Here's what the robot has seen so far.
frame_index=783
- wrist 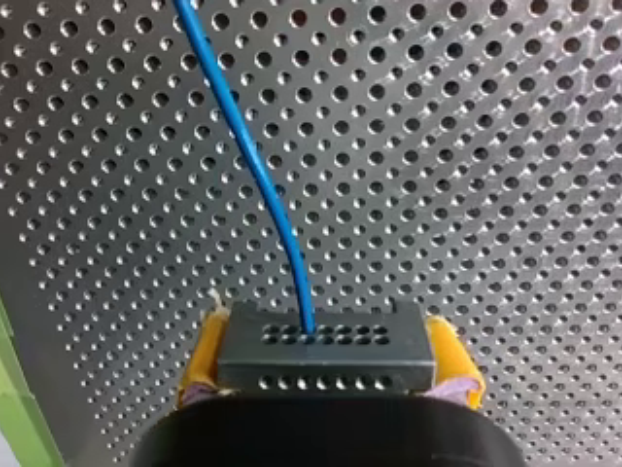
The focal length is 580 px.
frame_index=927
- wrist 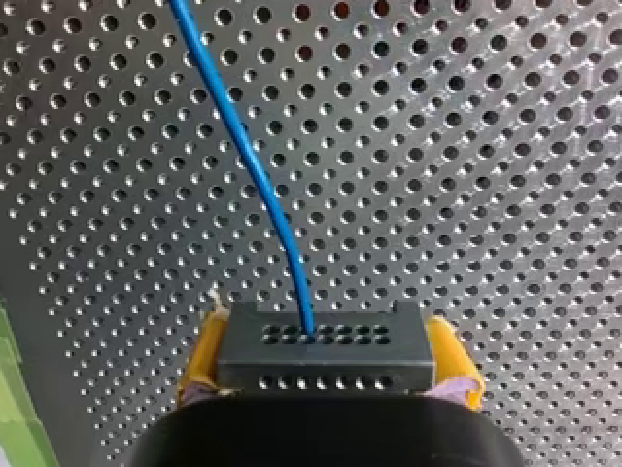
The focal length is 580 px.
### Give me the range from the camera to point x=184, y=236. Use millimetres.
It's about 378 mm away.

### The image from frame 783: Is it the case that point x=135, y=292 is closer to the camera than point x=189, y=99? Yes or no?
no

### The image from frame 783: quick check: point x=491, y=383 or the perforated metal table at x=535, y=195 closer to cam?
the perforated metal table at x=535, y=195

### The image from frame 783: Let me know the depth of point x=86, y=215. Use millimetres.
It's 377 mm away.

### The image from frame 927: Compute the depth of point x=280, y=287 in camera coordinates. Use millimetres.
About 396 mm.

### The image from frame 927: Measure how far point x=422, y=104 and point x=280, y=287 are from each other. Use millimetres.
I get 153 mm.

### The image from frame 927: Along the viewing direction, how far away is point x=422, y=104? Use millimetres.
Maybe 325 mm.

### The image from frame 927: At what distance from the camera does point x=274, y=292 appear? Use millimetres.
Roughly 400 mm from the viewpoint.

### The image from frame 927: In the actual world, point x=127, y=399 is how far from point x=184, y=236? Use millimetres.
My estimate is 168 mm.

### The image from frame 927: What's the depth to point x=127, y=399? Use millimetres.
Looks like 463 mm.

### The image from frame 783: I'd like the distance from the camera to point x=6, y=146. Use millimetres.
Roughly 352 mm from the viewpoint.

